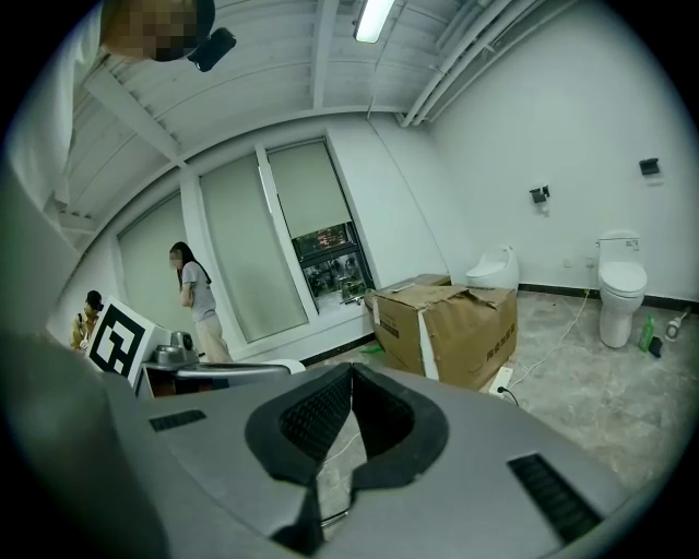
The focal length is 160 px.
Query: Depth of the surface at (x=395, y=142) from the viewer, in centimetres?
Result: Somewhere near 176.1 cm.
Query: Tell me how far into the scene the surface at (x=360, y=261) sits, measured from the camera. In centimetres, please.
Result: I'd say 202.0 cm.
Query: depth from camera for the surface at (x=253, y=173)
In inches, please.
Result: About 62.0 in.
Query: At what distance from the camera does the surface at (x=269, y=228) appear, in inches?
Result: The camera is 65.1 in from the surface at (x=269, y=228).
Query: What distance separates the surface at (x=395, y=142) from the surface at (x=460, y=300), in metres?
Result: 2.193 m
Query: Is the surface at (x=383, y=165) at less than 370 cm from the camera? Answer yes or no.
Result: Yes
